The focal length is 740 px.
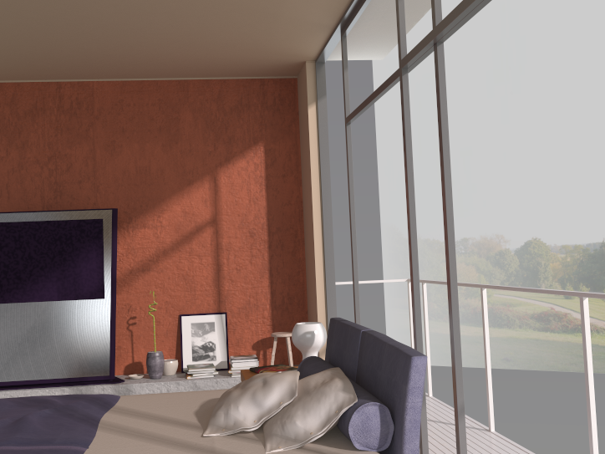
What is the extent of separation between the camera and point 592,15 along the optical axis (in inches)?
855

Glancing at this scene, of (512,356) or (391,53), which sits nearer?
(512,356)

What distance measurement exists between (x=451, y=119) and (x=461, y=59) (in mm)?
1927

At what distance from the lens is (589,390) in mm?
3867

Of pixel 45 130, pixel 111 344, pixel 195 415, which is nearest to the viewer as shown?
pixel 195 415

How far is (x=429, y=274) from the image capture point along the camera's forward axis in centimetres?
2420

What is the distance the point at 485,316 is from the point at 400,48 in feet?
6.67

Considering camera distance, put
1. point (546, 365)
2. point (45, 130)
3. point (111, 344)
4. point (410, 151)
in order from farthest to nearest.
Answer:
1. point (546, 365)
2. point (45, 130)
3. point (111, 344)
4. point (410, 151)

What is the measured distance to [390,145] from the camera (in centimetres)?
2494

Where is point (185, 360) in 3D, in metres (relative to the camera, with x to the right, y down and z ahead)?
(-1.12, 1.28, 7.11)

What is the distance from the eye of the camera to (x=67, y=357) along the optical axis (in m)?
6.58

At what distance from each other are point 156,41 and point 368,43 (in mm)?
1833

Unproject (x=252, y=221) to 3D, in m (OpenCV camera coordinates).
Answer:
(-0.50, -0.06, 7.35)

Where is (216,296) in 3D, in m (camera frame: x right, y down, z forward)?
(-0.84, 0.68, 7.27)

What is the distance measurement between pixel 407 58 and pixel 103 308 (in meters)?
3.88

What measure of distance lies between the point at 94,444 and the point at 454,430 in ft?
9.59

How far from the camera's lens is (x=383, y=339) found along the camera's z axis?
3286mm

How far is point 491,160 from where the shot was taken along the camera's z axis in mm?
23180

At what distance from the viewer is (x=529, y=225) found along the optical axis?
2259cm

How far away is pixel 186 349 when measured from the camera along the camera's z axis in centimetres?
713

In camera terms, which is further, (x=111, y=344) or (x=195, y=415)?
(x=111, y=344)

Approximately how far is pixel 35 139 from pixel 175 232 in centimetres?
162

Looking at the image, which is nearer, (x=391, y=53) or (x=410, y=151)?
(x=410, y=151)
